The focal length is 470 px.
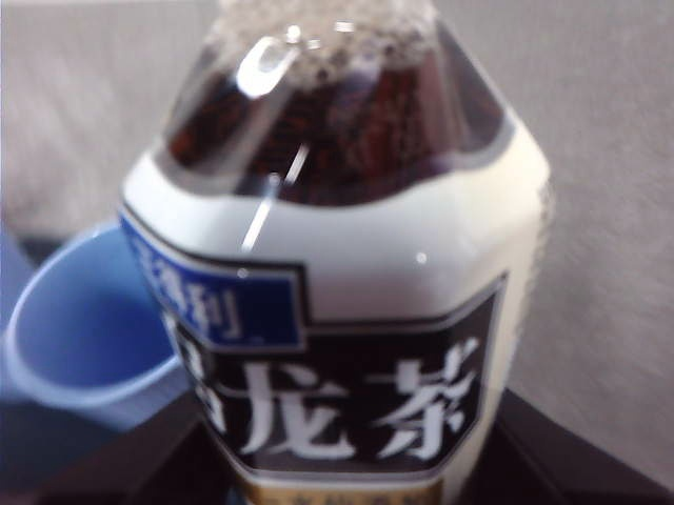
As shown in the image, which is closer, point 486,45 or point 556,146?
point 556,146

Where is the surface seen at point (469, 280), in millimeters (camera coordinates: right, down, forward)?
(32, 8, 121)

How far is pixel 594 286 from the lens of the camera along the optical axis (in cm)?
28.0

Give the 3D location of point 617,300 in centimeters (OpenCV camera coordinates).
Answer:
(15.6, 2.8, 27.3)

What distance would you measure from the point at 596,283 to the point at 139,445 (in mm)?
273

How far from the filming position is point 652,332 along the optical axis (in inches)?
10.20

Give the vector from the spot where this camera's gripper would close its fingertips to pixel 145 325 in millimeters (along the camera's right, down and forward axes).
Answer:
(-98, 7, 109)

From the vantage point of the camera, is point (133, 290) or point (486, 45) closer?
point (133, 290)

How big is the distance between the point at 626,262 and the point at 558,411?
10.8 centimetres

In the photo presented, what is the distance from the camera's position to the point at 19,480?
0.245m

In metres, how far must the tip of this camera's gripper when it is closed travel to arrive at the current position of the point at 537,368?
0.169

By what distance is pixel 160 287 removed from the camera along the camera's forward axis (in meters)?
0.061

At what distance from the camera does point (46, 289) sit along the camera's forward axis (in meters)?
0.189

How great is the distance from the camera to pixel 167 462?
0.076 m

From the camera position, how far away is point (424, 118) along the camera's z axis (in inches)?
2.53

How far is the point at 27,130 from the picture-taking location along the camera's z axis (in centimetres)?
45.2

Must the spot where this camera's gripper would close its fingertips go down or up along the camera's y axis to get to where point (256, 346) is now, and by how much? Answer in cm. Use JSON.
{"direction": "up", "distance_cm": 1.8}

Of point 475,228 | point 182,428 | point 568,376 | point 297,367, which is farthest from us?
point 568,376

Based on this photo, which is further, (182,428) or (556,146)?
(556,146)

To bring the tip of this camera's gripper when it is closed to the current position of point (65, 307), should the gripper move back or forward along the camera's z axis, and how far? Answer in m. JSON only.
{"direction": "forward", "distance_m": 0.073}

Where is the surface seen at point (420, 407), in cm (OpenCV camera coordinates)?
(1.1, 2.2, 6.8)

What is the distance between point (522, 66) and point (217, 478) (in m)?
0.430

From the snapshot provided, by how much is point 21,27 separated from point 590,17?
2.207 ft

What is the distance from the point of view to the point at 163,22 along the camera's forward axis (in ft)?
1.858

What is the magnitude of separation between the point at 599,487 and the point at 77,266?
0.198 metres

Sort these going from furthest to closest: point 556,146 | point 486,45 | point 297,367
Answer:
1. point 486,45
2. point 556,146
3. point 297,367

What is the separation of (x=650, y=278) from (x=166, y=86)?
0.444 metres
